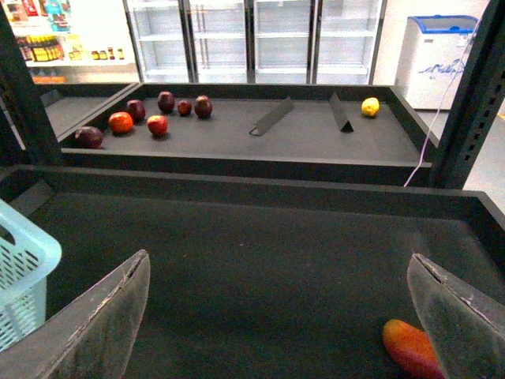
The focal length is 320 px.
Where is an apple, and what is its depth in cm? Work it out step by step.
Location: (156, 122)
Edges: (147, 125), (167, 125)
Size in the image = 167 - 147 = 20 px
True size ~ 7.1 cm
Depth = focal length * true size / size in the image = 320 * 7.1 / 20 = 113.6 cm
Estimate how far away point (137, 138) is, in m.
1.159
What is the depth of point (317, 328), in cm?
52.1
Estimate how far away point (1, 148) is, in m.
0.843
